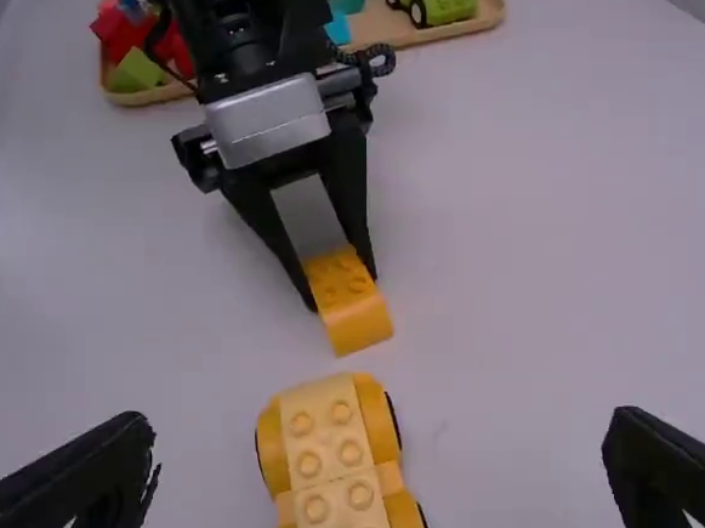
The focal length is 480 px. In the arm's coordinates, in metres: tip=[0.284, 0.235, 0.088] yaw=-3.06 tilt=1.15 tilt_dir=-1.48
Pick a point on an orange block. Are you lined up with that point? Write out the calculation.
Orange block: at (350, 301)
Spot straight below the gripper: (391, 527)
Error right in the picture ~ -0.018 m
Error up in the picture ~ 0.106 m
Picture right, in the arm's axes = (cos(yaw), sin(yaw)) = (cos(-3.06), sin(-3.06)) = (-0.997, -0.082)
Picture up, in the arm's axes = (-sin(yaw), cos(yaw)) = (0.082, -0.997)
Move = error right * picture right + error up * picture up = -0.018 * (-0.997, -0.082) + 0.106 * (0.082, -0.997) = (0.027, -0.104) m
Target = tip + move = (0.284, 0.235) + (0.027, -0.104) = (0.311, 0.131) m
Distance to move = sqrt(0.027**2 + (-0.104)**2) = 0.107 m
Lined up (within 0.02 m)? 0.107 >= 0.02, so no
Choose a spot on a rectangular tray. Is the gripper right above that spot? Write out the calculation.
Rectangular tray: at (377, 24)
Spot straight below the gripper: (391, 527)
Error right in the picture ~ -0.004 m
Error up in the picture ~ 0.434 m
Picture right, in the arm's axes = (cos(yaw), sin(yaw)) = (cos(-3.06), sin(-3.06)) = (-0.997, -0.082)
Picture up, in the arm's axes = (-sin(yaw), cos(yaw)) = (0.082, -0.997)
Move = error right * picture right + error up * picture up = -0.004 * (-0.997, -0.082) + 0.434 * (0.082, -0.997) = (0.040, -0.432) m
Target = tip + move = (0.284, 0.235) + (0.040, -0.432) = (0.324, -0.197) m
Distance to move = sqrt(0.040**2 + (-0.432)**2) = 0.434 m
Lined up (within 0.02 m)? 0.434 >= 0.02, so no
